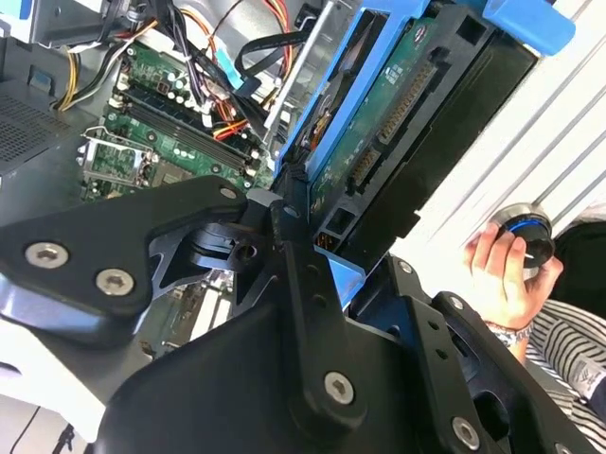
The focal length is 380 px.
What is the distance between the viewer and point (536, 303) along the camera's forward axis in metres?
0.46

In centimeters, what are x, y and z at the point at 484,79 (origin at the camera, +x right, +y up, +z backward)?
(4.5, 3.6, -9.1)

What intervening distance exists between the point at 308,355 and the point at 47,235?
0.169 ft

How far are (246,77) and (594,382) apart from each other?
71.3cm

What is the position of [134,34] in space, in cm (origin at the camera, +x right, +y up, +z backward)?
(-14.8, 17.0, -33.1)

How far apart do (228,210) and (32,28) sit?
0.22 meters

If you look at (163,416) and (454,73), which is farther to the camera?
(454,73)

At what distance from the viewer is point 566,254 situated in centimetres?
68.2

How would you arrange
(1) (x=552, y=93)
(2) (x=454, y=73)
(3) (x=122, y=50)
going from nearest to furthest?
(2) (x=454, y=73)
(3) (x=122, y=50)
(1) (x=552, y=93)

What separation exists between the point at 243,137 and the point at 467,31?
1.059 feet

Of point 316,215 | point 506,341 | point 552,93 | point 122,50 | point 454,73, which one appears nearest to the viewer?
point 454,73

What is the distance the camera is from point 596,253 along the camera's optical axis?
657 millimetres

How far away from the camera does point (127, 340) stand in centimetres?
6.5

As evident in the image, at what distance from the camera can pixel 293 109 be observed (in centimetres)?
25.5

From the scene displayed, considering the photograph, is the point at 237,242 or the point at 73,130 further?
the point at 73,130

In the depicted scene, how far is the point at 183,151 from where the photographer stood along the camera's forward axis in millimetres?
403

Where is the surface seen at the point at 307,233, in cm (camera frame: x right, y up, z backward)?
(0.2, -0.2, -11.2)

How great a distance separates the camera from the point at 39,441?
4.079 ft

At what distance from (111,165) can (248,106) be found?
200 mm

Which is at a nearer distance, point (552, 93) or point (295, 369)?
point (295, 369)

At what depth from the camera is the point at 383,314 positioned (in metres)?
0.11

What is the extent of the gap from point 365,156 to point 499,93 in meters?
0.04

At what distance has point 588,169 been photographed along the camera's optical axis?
426 millimetres
